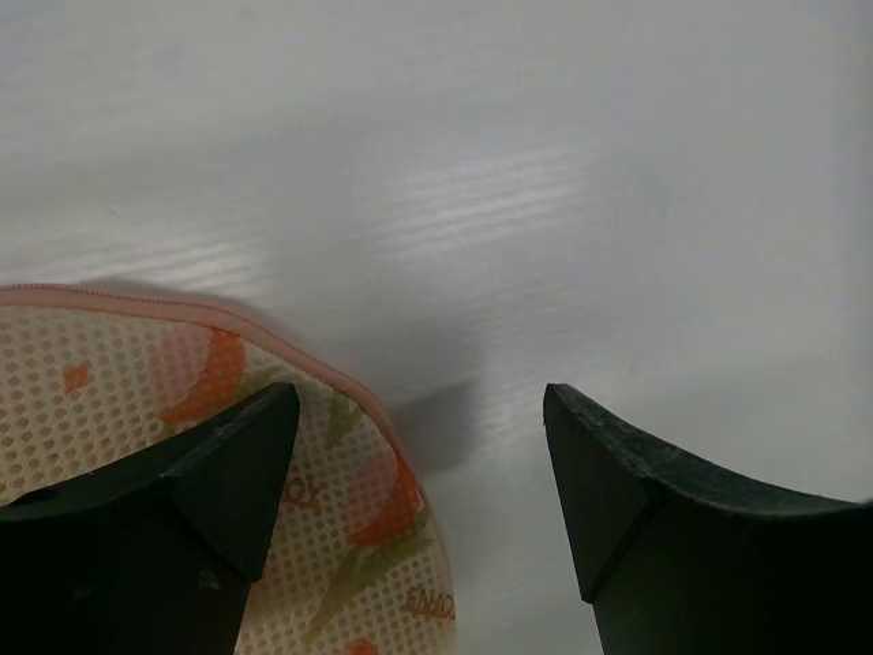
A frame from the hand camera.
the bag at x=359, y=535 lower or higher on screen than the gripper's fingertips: Lower.
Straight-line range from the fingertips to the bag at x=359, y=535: 0.04 m.
